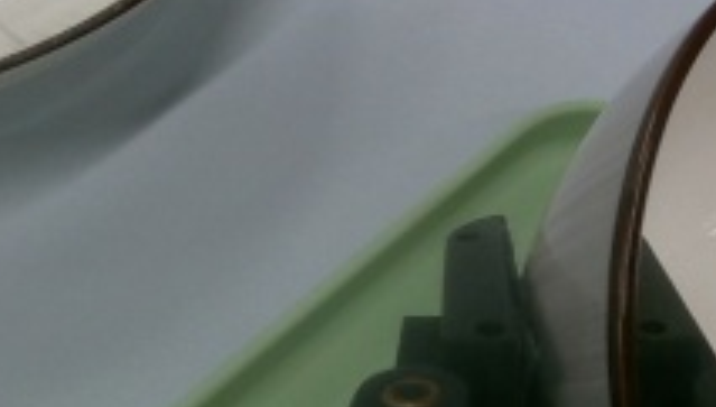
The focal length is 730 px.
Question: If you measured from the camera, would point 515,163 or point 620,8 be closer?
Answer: Point 515,163.

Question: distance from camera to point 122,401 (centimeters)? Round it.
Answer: Roughly 14 cm.

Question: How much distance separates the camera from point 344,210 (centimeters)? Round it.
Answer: Roughly 16 cm.

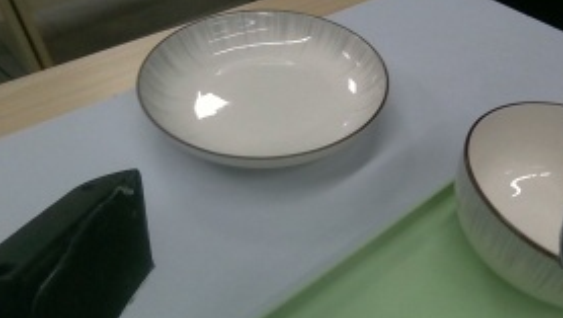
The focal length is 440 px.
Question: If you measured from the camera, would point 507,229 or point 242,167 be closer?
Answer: Point 507,229.

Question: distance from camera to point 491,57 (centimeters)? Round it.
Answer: Roughly 39 cm.

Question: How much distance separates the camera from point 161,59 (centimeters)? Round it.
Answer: Roughly 34 cm.

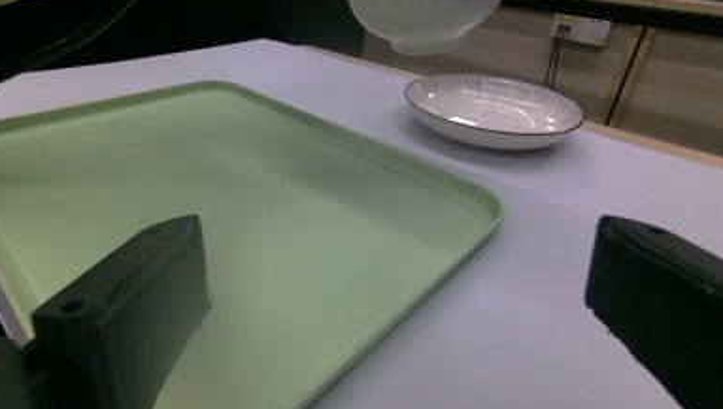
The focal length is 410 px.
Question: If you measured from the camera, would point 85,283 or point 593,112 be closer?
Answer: Point 85,283.

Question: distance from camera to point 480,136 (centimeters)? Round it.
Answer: Roughly 36 cm.

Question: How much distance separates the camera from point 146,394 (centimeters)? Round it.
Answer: Roughly 7 cm.

